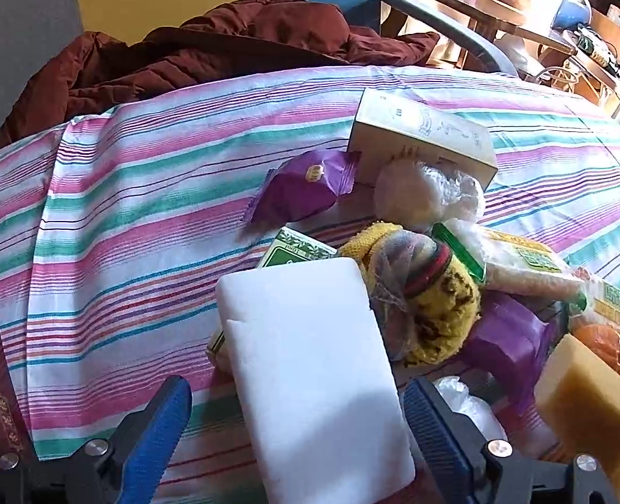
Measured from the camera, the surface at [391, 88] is 31.5 cm away.
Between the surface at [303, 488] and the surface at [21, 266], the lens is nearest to the surface at [303, 488].
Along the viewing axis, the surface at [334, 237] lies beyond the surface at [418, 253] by 6.9 cm.
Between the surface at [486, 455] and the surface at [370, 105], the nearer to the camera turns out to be the surface at [486, 455].
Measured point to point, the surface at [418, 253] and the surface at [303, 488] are 9.9 cm apart.
